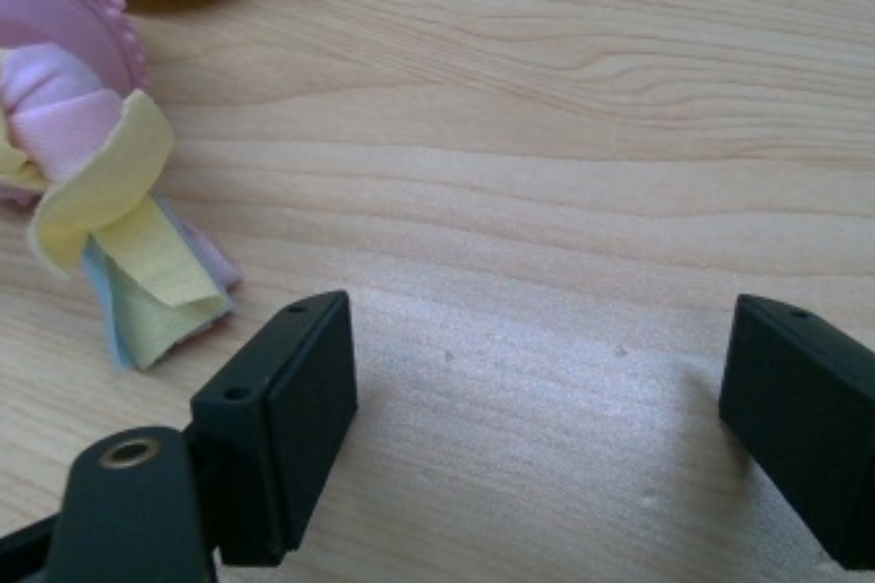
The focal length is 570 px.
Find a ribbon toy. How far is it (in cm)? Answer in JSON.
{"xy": [66, 141], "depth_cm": 8.9}
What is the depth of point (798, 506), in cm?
7.4
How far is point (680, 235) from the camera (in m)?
0.122
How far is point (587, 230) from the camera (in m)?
0.123
